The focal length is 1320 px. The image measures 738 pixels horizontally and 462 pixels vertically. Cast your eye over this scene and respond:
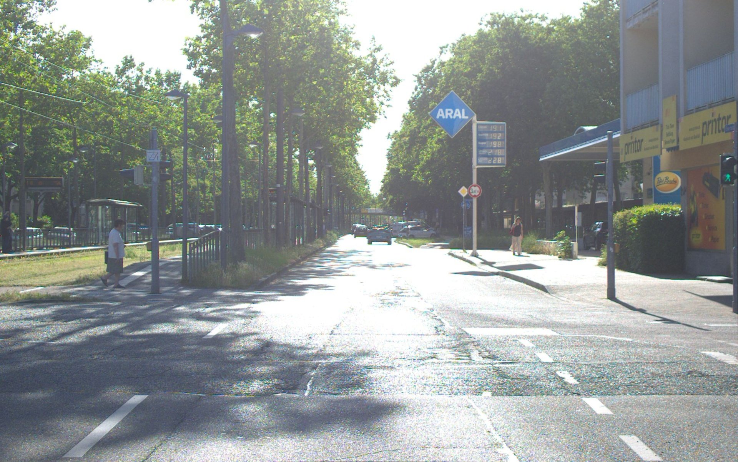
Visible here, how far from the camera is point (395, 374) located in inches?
497

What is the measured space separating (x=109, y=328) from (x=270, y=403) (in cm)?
760

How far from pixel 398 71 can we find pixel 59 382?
6108cm

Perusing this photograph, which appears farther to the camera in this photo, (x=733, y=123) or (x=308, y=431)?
(x=733, y=123)

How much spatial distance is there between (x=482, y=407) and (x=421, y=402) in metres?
0.61

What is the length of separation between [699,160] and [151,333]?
21.5 meters

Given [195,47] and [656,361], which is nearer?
[656,361]

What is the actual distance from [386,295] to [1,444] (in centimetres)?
1840

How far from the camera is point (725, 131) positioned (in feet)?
91.2

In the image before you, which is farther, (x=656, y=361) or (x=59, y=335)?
(x=59, y=335)

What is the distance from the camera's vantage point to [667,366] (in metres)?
13.5

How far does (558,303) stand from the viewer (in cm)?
2511

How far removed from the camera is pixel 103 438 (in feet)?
29.3

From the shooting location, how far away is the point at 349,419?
386 inches

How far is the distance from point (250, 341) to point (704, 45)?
18.0 m

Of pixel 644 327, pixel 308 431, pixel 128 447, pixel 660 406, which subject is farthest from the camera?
pixel 644 327

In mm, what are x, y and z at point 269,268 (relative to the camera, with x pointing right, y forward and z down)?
(-2526, 34334, 1088)

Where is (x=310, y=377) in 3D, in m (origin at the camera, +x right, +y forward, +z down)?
(-0.53, 12.34, 1.41)

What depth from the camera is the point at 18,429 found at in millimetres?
9212

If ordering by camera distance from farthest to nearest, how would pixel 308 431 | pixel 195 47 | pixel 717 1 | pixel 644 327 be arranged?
pixel 195 47
pixel 717 1
pixel 644 327
pixel 308 431

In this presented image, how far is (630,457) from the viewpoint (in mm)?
8407

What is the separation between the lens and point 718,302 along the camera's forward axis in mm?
25441

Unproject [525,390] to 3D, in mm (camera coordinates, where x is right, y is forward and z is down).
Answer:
(1400, 11628, 1433)
